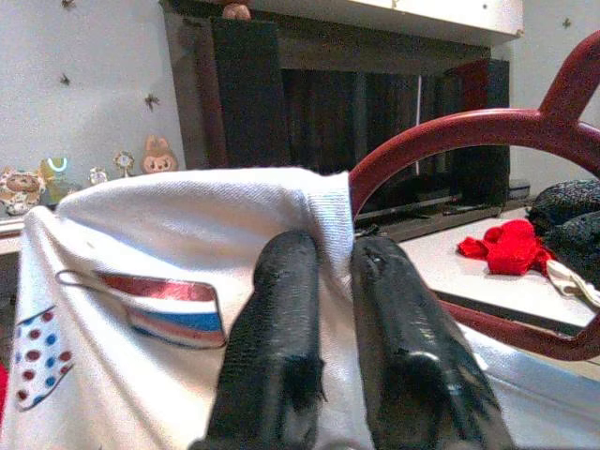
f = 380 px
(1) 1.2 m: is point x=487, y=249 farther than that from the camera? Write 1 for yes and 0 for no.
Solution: 0
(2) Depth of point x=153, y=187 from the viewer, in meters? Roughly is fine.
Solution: Approx. 0.12 m.
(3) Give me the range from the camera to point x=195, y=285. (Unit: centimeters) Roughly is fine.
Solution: Approx. 13 cm.
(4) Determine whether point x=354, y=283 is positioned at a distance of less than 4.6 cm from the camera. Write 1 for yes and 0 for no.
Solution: 0
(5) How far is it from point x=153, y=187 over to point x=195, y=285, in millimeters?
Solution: Approx. 35 mm.
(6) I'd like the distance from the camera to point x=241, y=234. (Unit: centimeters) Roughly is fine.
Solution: Approx. 11 cm.
